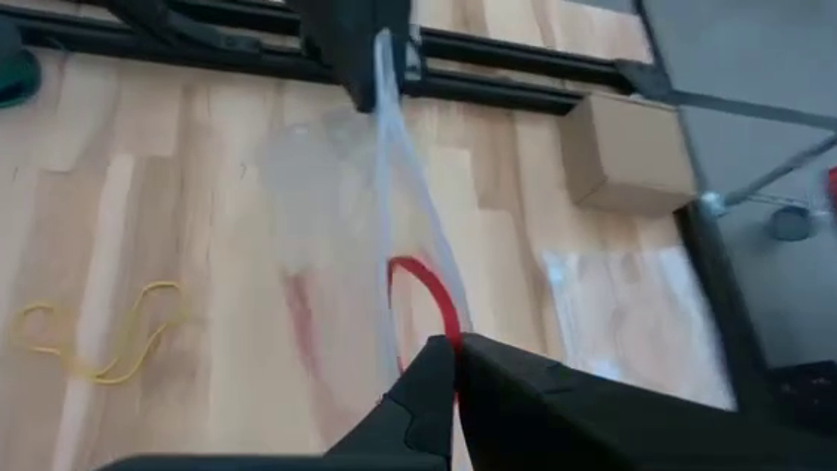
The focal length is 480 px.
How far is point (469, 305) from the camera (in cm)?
40.9
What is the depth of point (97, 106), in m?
0.39
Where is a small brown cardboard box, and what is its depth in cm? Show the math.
Position in the image: (628, 164)
Edges: (564, 154), (687, 154)
Span in pixels = 687 - 564 = 123 px
True span ≈ 11.9 cm
Distance from the camera = focal length * true span / span in pixels = 480 * 11.9 / 123 = 46.4 cm
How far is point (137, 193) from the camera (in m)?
0.37
